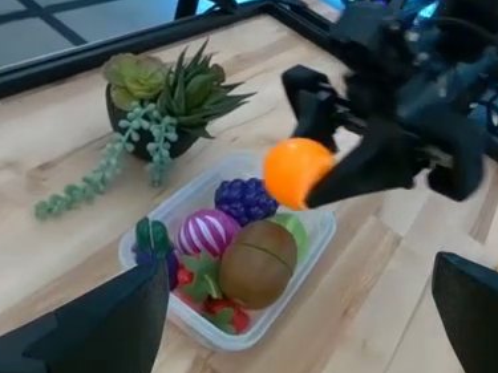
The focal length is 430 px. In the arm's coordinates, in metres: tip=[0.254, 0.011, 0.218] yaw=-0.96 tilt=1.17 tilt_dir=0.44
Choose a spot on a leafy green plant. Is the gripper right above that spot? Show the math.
Leafy green plant: at (197, 100)
Spot straight below the gripper: below the image
Offset right in the image ≈ -0.020 m
Offset up in the image ≈ 0.271 m
Image right, in the arm's axes = (cos(yaw), sin(yaw)) = (cos(-0.96), sin(-0.96)) = (0.574, -0.819)
Image up, in the arm's axes = (-sin(yaw), cos(yaw)) = (0.819, 0.574)
Move = offset right × image right + offset up × image up = -0.020 × (0.574, -0.819) + 0.271 × (0.819, 0.574) = (0.210, 0.172) m
Target = tip + move = (0.254, 0.011) + (0.210, 0.172) = (0.464, 0.183) m
Length of the move = √(0.210² + 0.172²) = 0.271 m
Lined up (within 0.02 m)? 0.271 ≥ 0.02, so no
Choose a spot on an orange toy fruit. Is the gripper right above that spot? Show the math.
Orange toy fruit: at (300, 161)
Spot straight below the gripper: below the image
Offset right in the image ≈ 0.054 m
Offset up in the image ≈ 0.167 m
Image right, in the arm's axes = (cos(yaw), sin(yaw)) = (cos(-0.96), sin(-0.96)) = (0.574, -0.819)
Image up, in the arm's axes = (-sin(yaw), cos(yaw)) = (0.819, 0.574)
Move = offset right × image right + offset up × image up = 0.054 × (0.574, -0.819) + 0.167 × (0.819, 0.574) = (0.168, 0.052) m
Target = tip + move = (0.254, 0.011) + (0.168, 0.052) = (0.422, 0.063) m
Length of the move = √(0.168² + 0.052²) = 0.176 m
Lined up (within 0.02 m)? 0.176 ≥ 0.02, so no
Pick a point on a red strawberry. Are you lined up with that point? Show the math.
Red strawberry: at (226, 315)
Spot straight below the gripper: below the image
Offset right in the image ≈ 0.035 m
Offset up in the image ≈ 0.094 m
Image right, in the arm's axes = (cos(yaw), sin(yaw)) = (cos(-0.96), sin(-0.96)) = (0.574, -0.819)
Image up, in the arm's axes = (-sin(yaw), cos(yaw)) = (0.819, 0.574)
Move = offset right × image right + offset up × image up = 0.035 × (0.574, -0.819) + 0.094 × (0.819, 0.574) = (0.097, 0.025) m
Target = tip + move = (0.254, 0.011) + (0.097, 0.025) = (0.351, 0.036) m
Length of the move = √(0.097² + 0.025²) = 0.100 m
Lined up (within 0.02 m)? 0.100 ≥ 0.02, so no
